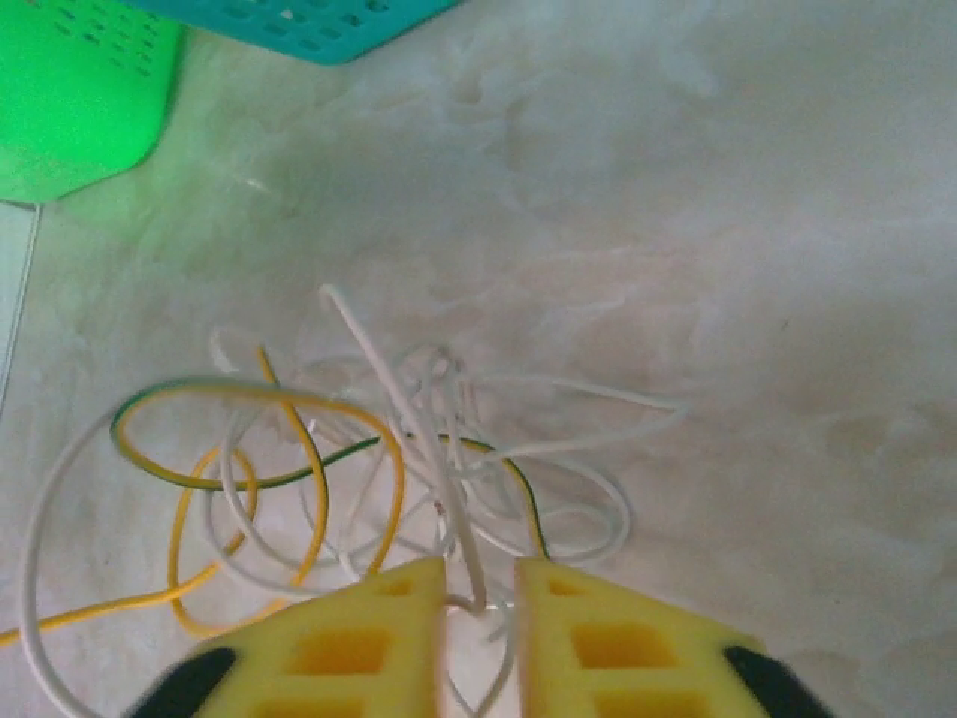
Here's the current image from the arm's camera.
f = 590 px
Input: Sweeping your eyes across from the left edge, would the green basket at pixel x=87, y=66 be seen before or after the midpoint?
1: after 2: before
Output: 2
Input: If the gripper is at the image centre, which way, right or left, must it move in the image to get away from the teal basket at pixel x=320, y=30?
1: left 2: right
Output: 2
